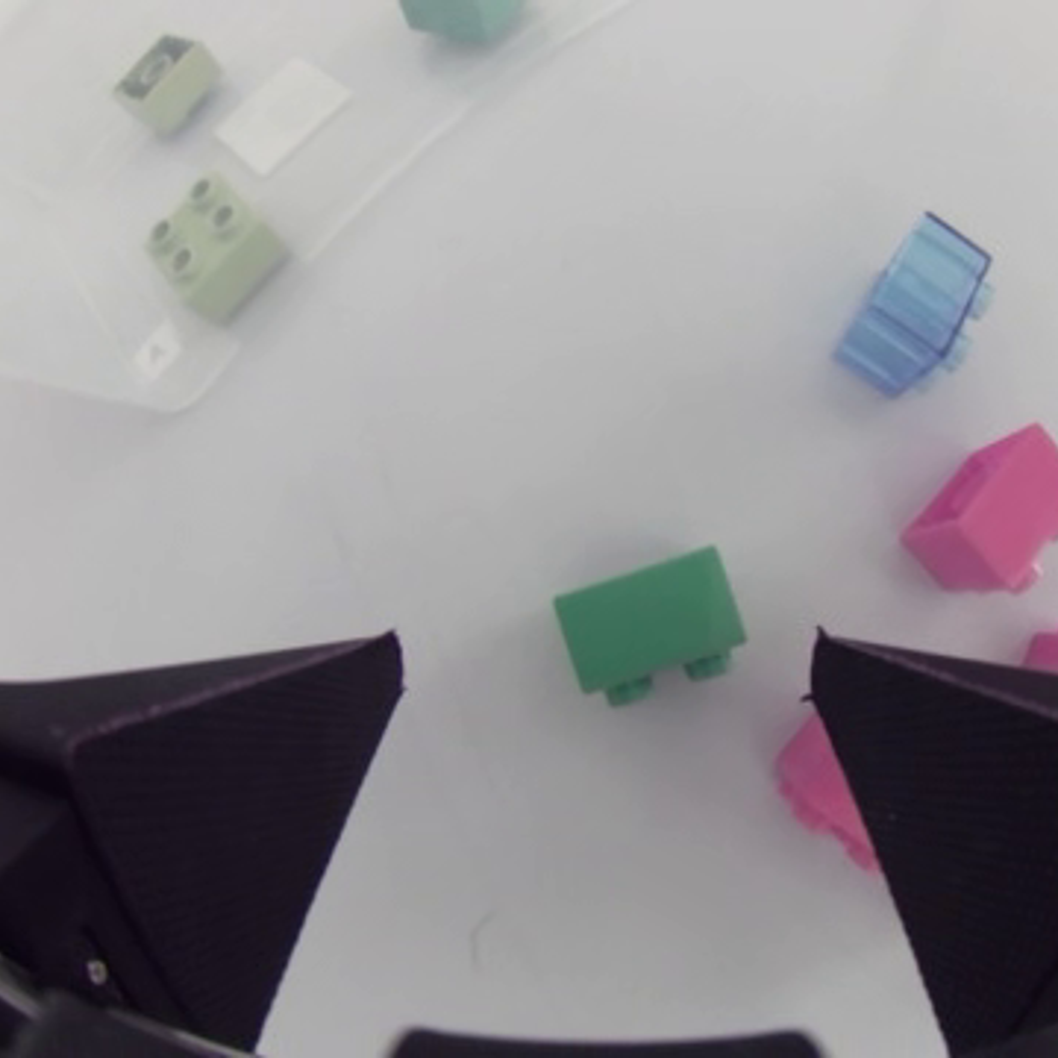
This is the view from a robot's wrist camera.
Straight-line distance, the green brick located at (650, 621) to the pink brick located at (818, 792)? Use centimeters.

Best guess: 5 centimeters.

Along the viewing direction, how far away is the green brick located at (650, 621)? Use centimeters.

About 12 centimeters from the camera.

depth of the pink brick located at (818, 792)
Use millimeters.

111 millimeters or so.

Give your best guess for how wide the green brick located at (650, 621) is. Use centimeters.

The green brick located at (650, 621): about 2 centimeters.

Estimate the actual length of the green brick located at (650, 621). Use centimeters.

Somewhere around 3 centimeters.

